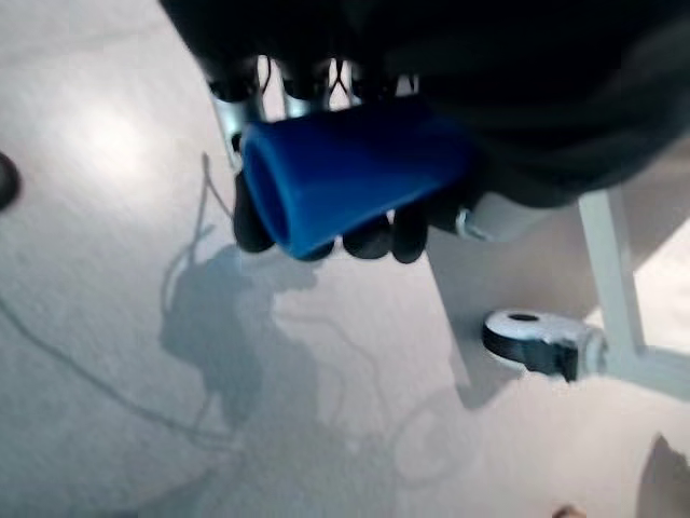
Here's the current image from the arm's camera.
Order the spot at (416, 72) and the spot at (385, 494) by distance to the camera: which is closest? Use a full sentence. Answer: Out of the spot at (416, 72) and the spot at (385, 494), closest to the camera is the spot at (416, 72).
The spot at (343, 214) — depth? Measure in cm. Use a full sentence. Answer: Seen from the camera, the spot at (343, 214) lies at a depth of 8.6 centimetres.
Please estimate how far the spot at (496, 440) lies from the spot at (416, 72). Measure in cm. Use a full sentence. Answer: A straight line from the spot at (496, 440) to the spot at (416, 72) would be 62.3 centimetres long.
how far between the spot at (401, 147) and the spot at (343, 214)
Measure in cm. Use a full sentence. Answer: Going straight from the spot at (401, 147) to the spot at (343, 214) covers 2.4 centimetres.
